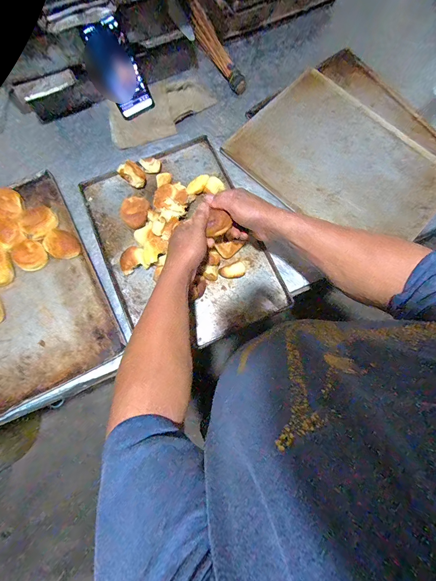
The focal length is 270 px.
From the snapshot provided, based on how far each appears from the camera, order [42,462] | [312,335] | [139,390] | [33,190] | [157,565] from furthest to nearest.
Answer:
1. [42,462]
2. [33,190]
3. [312,335]
4. [139,390]
5. [157,565]

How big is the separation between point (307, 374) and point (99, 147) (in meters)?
0.663

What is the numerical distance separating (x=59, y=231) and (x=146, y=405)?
45.1 cm

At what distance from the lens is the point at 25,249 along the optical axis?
54.8cm

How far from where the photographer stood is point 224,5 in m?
0.656

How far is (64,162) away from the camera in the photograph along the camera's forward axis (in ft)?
2.066

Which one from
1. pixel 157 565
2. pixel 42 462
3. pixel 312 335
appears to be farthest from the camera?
pixel 42 462

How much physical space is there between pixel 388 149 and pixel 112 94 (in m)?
0.638

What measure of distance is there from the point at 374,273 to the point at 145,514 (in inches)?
14.72

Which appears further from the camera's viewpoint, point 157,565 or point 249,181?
point 249,181

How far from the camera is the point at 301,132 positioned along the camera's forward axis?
2.143ft

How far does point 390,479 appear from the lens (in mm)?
185

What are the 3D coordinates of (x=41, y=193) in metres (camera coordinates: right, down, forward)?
(-0.394, -0.217, 0.611)

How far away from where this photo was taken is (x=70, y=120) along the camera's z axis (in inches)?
25.86

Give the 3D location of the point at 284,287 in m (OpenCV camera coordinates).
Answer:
(0.138, -0.007, 0.567)

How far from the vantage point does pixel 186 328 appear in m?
0.369

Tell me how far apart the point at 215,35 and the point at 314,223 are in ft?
2.049

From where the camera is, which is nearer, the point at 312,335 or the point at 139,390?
the point at 139,390

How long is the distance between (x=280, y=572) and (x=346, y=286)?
0.350 metres

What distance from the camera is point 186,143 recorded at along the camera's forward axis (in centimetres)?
64.7

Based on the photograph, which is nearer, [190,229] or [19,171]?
[190,229]

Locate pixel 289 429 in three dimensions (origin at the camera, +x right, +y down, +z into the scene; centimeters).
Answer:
(5.3, 10.4, 20.6)

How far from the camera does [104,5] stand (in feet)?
1.525
